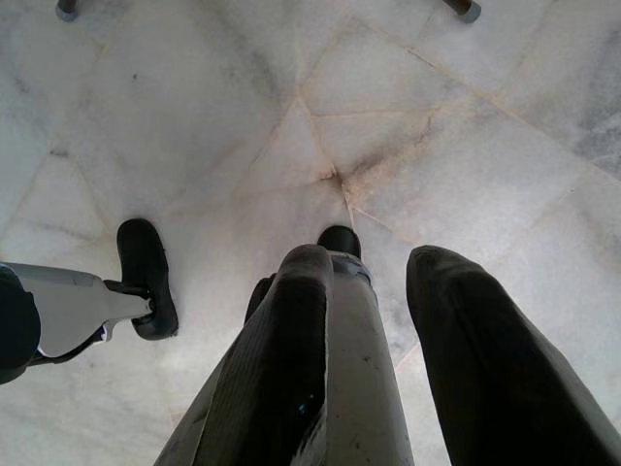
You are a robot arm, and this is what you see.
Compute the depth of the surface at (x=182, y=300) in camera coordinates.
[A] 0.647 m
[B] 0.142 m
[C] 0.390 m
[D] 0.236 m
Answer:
[A]
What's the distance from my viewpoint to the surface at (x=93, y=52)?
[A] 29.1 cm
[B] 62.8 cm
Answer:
[B]
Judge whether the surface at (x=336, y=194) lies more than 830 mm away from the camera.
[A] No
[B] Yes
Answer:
[A]
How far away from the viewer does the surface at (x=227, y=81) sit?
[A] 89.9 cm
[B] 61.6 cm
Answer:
[B]
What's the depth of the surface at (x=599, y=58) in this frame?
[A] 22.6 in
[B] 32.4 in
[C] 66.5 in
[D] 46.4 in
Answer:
[A]
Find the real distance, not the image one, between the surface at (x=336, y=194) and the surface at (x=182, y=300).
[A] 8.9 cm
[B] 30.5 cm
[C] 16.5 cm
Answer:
[B]
